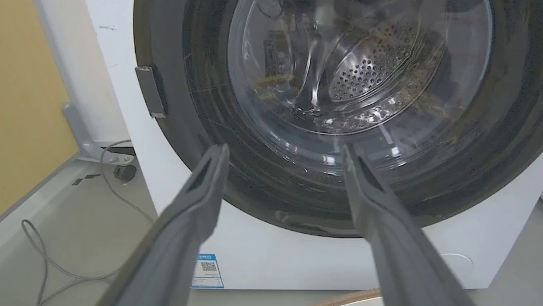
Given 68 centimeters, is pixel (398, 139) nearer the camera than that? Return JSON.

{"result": true}

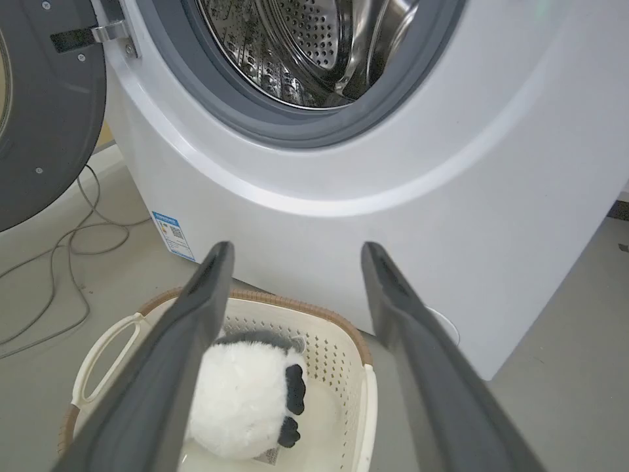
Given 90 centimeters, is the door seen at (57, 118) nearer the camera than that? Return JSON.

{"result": true}

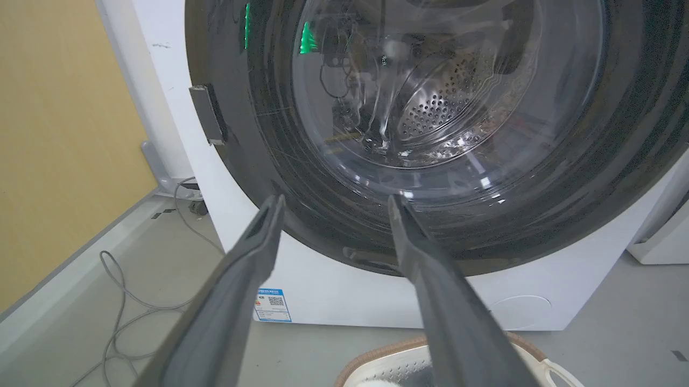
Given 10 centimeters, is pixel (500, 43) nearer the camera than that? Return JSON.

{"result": false}

